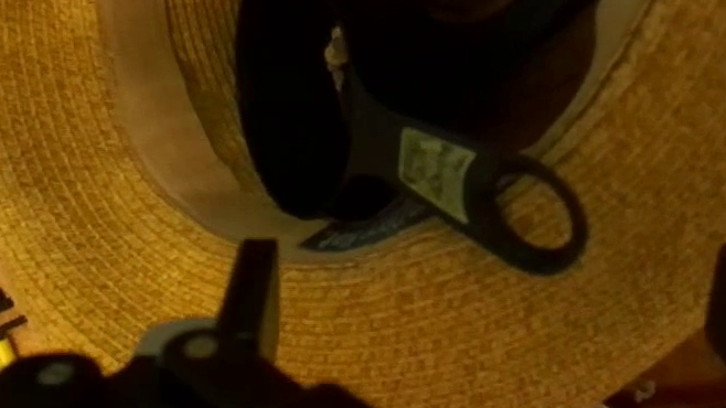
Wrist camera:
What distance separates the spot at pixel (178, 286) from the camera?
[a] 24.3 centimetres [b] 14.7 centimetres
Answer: a
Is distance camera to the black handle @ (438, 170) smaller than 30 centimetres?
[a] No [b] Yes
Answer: b
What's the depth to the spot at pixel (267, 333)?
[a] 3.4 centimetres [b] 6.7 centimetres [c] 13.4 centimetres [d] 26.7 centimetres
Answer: c
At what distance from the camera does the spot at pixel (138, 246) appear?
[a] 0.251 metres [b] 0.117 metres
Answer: a
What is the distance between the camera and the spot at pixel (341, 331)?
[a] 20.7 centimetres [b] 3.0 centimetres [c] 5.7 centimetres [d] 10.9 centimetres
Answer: a
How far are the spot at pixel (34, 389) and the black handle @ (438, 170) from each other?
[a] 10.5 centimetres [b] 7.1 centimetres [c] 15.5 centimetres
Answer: a
